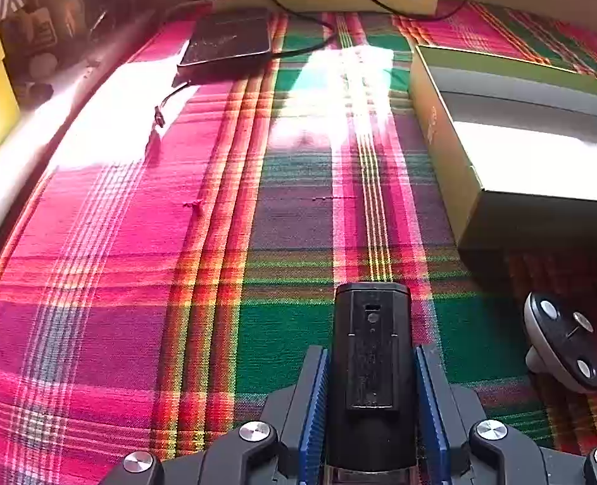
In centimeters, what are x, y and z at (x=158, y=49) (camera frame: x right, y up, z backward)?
(-14.5, 18.8, -33.6)

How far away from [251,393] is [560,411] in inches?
4.53

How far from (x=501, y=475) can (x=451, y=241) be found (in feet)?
0.400

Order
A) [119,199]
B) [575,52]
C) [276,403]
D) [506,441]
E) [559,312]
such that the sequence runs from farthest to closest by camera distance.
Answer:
[575,52]
[119,199]
[559,312]
[276,403]
[506,441]

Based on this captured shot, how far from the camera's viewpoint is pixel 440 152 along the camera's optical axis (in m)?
0.183

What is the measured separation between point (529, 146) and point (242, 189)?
175 mm

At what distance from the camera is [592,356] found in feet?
0.362

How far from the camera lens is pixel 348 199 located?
0.187 m

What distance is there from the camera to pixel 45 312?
15.4cm

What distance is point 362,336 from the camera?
0.360 feet

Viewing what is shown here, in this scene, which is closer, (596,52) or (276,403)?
(276,403)

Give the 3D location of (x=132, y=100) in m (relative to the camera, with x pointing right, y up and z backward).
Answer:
(-0.130, 0.107, -0.267)

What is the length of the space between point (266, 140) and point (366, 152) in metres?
0.058

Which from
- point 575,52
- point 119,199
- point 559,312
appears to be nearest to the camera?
point 559,312

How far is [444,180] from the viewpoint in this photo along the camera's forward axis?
0.180 m

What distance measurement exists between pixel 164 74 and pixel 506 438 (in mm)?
325

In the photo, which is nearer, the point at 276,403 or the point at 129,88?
the point at 276,403

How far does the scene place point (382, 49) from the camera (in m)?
0.302

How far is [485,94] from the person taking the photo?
9.61 inches

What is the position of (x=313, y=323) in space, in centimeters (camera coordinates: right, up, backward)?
(0.5, -3.0, -14.5)

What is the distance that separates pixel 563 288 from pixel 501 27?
394 millimetres

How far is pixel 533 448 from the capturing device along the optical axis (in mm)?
61

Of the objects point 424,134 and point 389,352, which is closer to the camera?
point 389,352
